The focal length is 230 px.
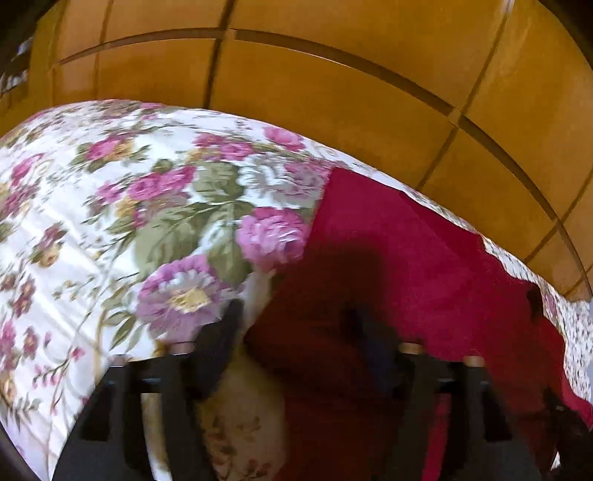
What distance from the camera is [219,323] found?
8.8 centimetres

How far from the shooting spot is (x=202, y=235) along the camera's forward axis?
0.451 feet

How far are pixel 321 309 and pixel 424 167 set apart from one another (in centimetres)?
32.6

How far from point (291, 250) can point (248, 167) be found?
89mm

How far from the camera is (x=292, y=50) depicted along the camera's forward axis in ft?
0.831

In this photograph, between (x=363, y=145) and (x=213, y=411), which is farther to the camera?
(x=363, y=145)

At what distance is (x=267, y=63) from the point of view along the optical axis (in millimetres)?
274

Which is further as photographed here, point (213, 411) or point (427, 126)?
point (427, 126)

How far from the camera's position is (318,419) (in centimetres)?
7.7

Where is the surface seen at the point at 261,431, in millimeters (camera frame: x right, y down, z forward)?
(-16, 84, 75)

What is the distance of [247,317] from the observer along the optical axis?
0.375 feet

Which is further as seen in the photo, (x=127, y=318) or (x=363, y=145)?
(x=363, y=145)

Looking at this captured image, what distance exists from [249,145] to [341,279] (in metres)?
0.168

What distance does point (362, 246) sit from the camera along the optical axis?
134 millimetres

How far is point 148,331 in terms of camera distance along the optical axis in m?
0.092

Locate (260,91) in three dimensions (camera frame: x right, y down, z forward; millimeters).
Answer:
(-57, -239, 307)

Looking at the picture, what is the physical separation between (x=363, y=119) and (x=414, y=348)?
32.5 centimetres

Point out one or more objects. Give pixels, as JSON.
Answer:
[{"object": "dark red garment", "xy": [408, 251]}]
